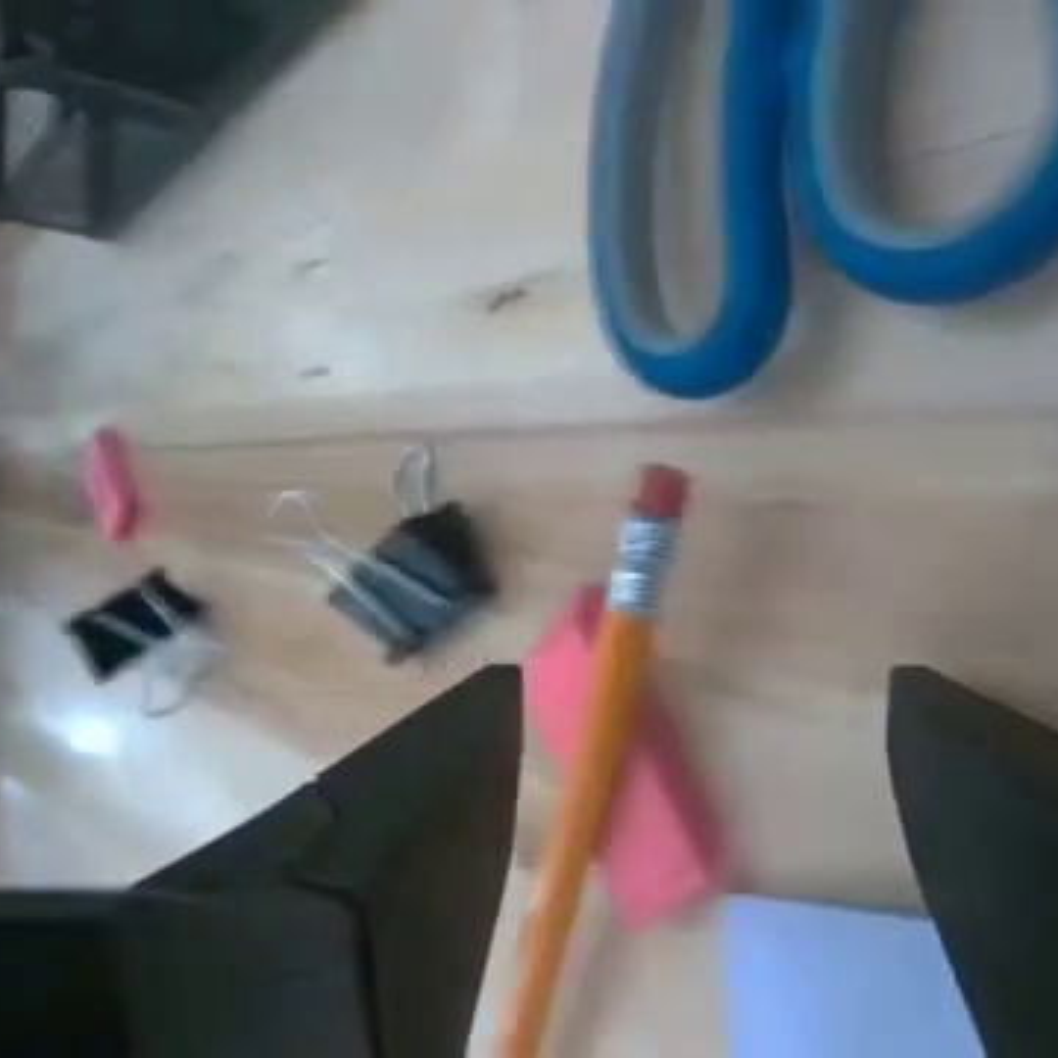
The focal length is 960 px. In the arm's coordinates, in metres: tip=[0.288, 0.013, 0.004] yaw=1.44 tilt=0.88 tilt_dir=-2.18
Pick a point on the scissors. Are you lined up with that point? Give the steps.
Scissors: pixel (803, 45)
Going straight down, the gripper lands at: (810, 678)
Offset right in the picture ≈ 0.006 m
Offset up in the picture ≈ 0.075 m
Picture right, in the arm's axes = (cos(yaw), sin(yaw)) = (cos(1.44), sin(1.44)) = (0.130, 0.991)
Picture up, in the arm's axes = (-sin(yaw), cos(yaw)) = (-0.991, 0.130)
Move = offset right × picture right + offset up × picture up = 0.006 × (0.130, 0.991) + 0.075 × (-0.991, 0.130) = (-0.074, 0.016) m
Goal = tip + move = (0.288, 0.013) + (-0.074, 0.016) = (0.214, 0.029) m
Length of the move = √((-0.074)² + 0.016²) = 0.076 m
Lined up (within 0.02 m)? 0.076 ≥ 0.02, so no
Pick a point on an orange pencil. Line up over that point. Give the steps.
Orange pencil: pixel (648, 539)
Going straight down, the gripper lands at: (810, 678)
Offset right in the picture ≈ -0.013 m
Offset up in the picture ≈ 0.017 m
Picture right, in the arm's axes = (cos(yaw), sin(yaw)) = (cos(1.44), sin(1.44)) = (0.130, 0.991)
Picture up, in the arm's axes = (-sin(yaw), cos(yaw)) = (-0.991, 0.130)
Move = offset right × picture right + offset up × picture up = -0.013 × (0.130, 0.991) + 0.017 × (-0.991, 0.130) = (-0.019, -0.011) m
Goal = tip + move = (0.288, 0.013) + (-0.019, -0.011) = (0.269, 0.002) m
Length of the move = √((-0.019)² + (-0.011)²) = 0.022 m
Already lined up (within 0.02 m)? 0.022 ≥ 0.02, so no
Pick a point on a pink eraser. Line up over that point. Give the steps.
Pink eraser: pixel (113, 489)
Going straight down, the gripper lands at: (810, 678)
Offset right in the picture ≈ -0.290 m
Offset up in the picture ≈ 0.033 m
Picture right, in the arm's axes = (cos(yaw), sin(yaw)) = (cos(1.44), sin(1.44)) = (0.130, 0.991)
Picture up, in the arm's axes = (-sin(yaw), cos(yaw)) = (-0.991, 0.130)
Move = offset right × picture right + offset up × picture up = -0.290 × (0.130, 0.991) + 0.033 × (-0.991, 0.130) = (-0.070, -0.283) m
Goal = tip + move = (0.288, 0.013) + (-0.070, -0.283) = (0.218, -0.270) m
Length of the move = √((-0.070)² + (-0.283)²) = 0.292 m
Already lined up (within 0.02 m)? 0.292 ≥ 0.02, so no
